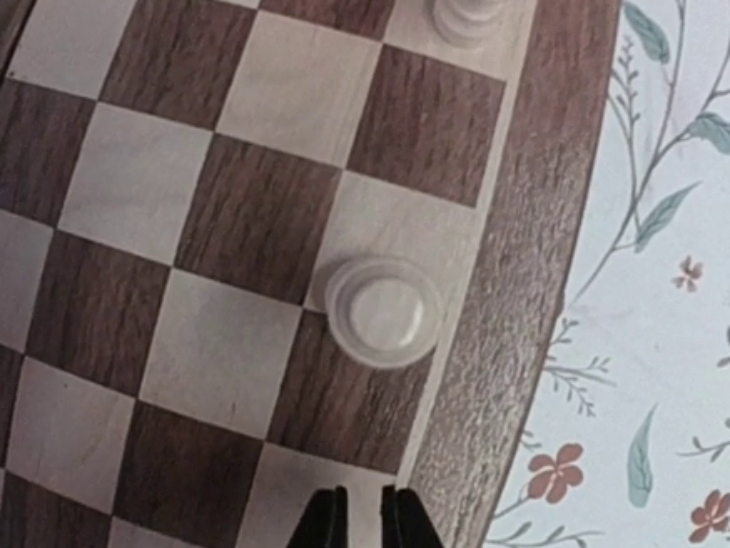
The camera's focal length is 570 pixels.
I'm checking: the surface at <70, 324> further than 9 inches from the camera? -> No.
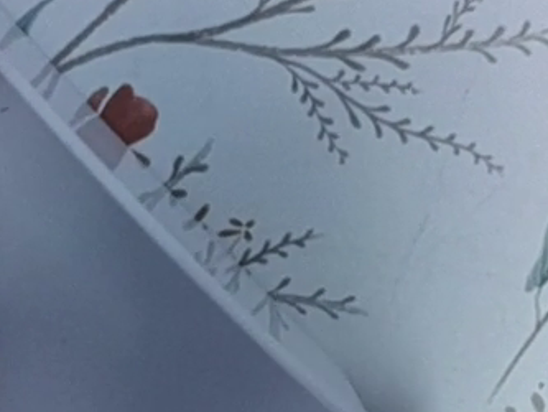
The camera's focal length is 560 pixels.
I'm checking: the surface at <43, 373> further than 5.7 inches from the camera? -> No.
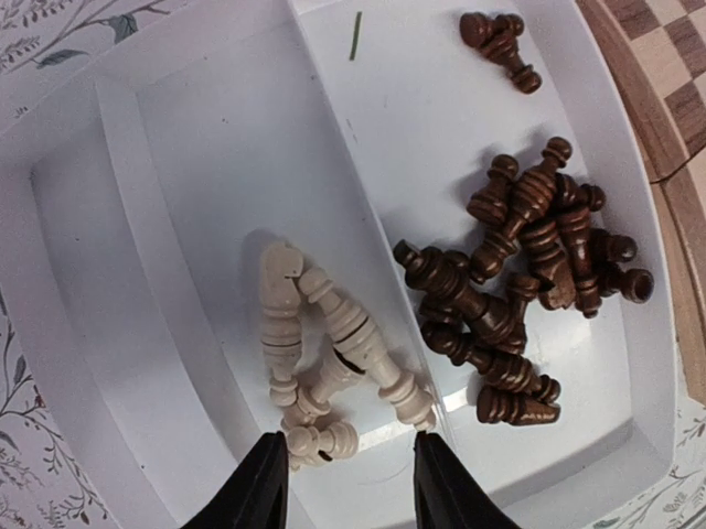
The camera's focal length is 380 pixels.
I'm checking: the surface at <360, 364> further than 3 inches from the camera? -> Yes.
